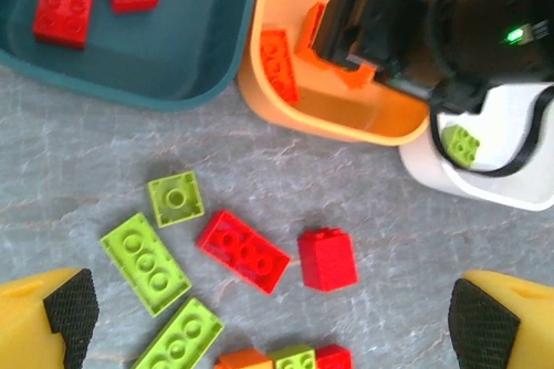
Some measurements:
Turn this picture through a full turn: is the teal container seen at [168, 58] then on the right or left of it?
A) left
B) right
A)
If the image were flipped top to bottom before planning, on which side, left or right, would the green brick seen at [138, 253] appear?
A) right
B) left
B)
Would a small rightward shift of the gripper, as seen by the wrist camera, take it away from or toward the lime brick seen at [176, 198]?
A) toward
B) away from
B)
